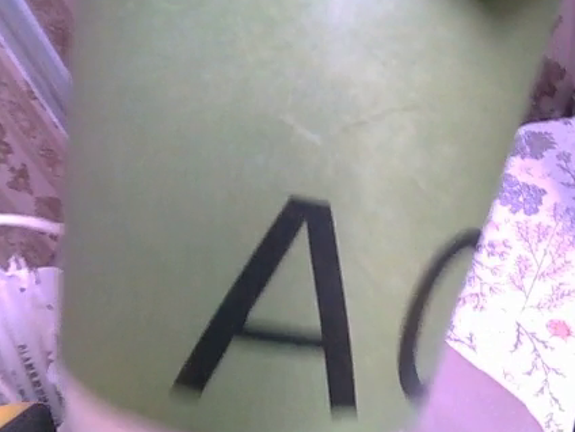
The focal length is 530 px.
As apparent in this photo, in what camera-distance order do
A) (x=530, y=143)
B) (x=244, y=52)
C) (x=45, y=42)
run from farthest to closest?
(x=45, y=42) > (x=530, y=143) > (x=244, y=52)

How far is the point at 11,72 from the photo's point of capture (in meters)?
0.75

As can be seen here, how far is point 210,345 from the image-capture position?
64 millimetres

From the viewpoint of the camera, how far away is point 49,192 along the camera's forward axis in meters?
0.79

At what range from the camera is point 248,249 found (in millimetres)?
62

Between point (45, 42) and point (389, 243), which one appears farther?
point (45, 42)

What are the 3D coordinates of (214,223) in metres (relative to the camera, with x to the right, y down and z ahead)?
(-0.008, 0.001, 0.062)

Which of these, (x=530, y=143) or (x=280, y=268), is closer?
(x=280, y=268)

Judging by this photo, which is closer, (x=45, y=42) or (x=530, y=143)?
(x=530, y=143)

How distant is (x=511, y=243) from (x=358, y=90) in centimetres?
53.6

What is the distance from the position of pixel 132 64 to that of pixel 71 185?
2.1 centimetres

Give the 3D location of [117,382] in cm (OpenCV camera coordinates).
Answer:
(-2.2, 2.2, 6.9)

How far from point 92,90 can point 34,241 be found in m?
0.76

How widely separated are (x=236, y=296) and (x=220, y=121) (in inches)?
0.81

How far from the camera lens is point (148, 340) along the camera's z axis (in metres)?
0.07

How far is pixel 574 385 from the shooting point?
421 mm

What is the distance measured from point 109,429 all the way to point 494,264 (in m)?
0.52

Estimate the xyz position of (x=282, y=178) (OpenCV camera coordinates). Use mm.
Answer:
(-1, -4, 61)

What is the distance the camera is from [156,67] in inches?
2.47

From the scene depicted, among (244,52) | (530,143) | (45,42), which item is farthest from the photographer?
(45,42)

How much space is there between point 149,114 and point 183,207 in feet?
0.04

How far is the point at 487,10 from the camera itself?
0.06m

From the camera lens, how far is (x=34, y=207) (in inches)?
30.05
